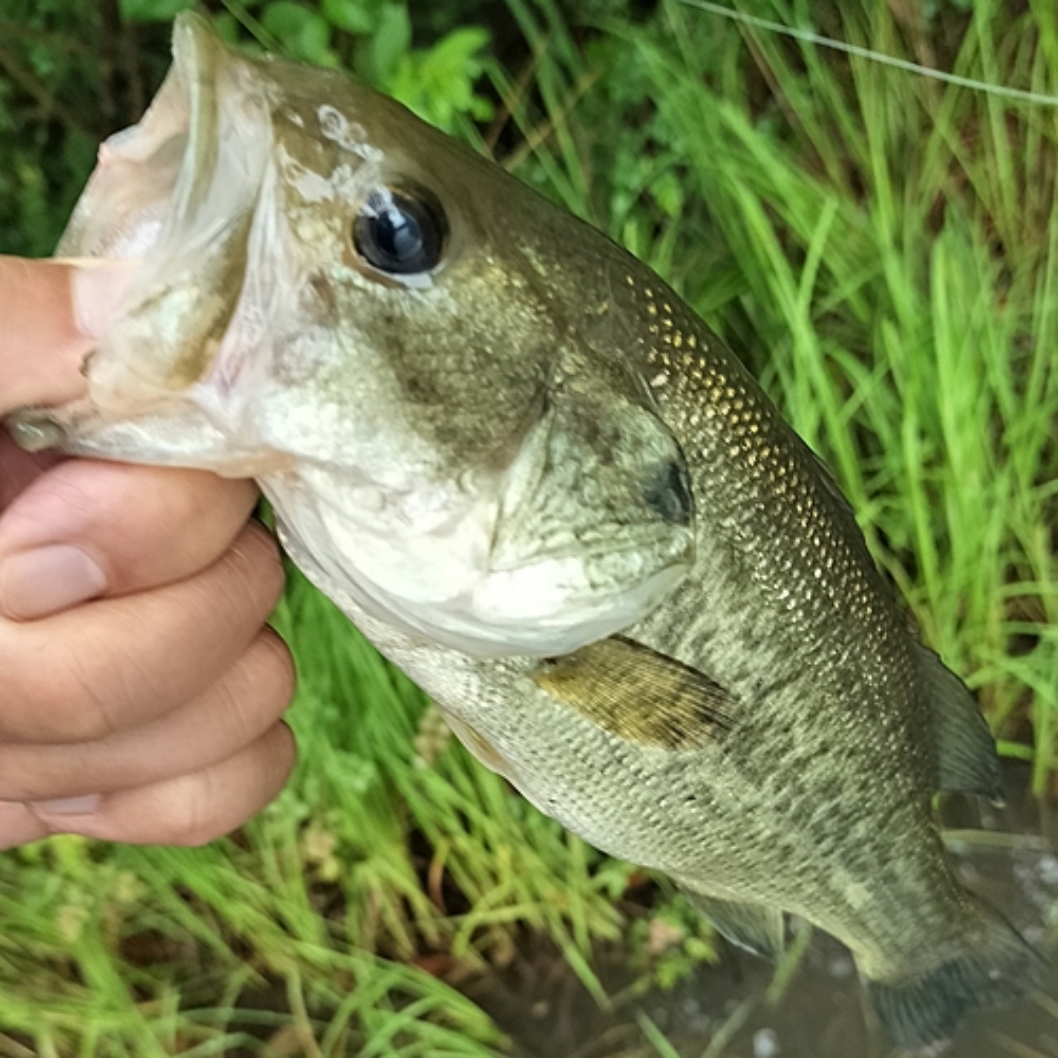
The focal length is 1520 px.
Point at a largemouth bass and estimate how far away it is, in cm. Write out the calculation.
Position in the image: (542, 506)
Edges: (144, 117), (1025, 989)
Size in pixels = sqrt((1025 - 144)^2 + (989 - 117)^2) = 1240 px
Actual size ≈ 25.0 cm
Depth = focal length * actual size / size in pixels = 1520 * 25.0 / 1240 = 30.6 cm
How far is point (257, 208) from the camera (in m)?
0.266
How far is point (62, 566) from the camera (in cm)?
28.1
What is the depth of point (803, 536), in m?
0.359
